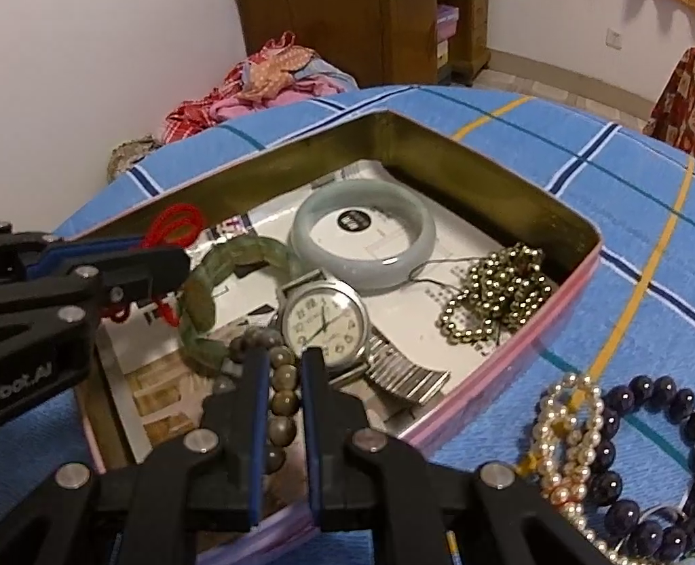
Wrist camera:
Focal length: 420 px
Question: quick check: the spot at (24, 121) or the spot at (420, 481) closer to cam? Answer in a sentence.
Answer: The spot at (420, 481) is in front.

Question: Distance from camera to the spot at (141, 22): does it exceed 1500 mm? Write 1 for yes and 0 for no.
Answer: 0

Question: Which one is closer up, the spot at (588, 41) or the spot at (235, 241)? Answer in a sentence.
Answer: It looks like the spot at (235, 241) is nearer.

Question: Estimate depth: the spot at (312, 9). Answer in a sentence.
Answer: Its depth is about 1028 mm.

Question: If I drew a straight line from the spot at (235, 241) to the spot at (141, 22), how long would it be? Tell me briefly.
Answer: ~1104 mm

